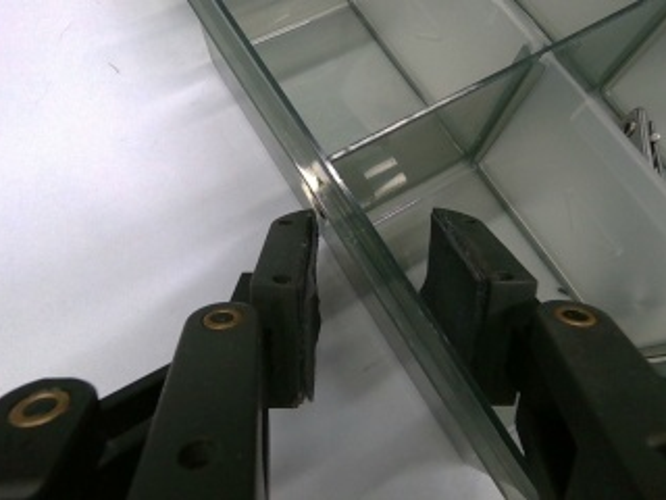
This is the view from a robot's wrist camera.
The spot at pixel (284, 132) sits 84 mm from the camera.
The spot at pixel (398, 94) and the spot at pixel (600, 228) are 66 mm apart.
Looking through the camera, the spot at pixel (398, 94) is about 129 mm away.
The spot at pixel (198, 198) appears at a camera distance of 118 mm.
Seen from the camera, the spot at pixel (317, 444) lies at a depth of 100 mm.
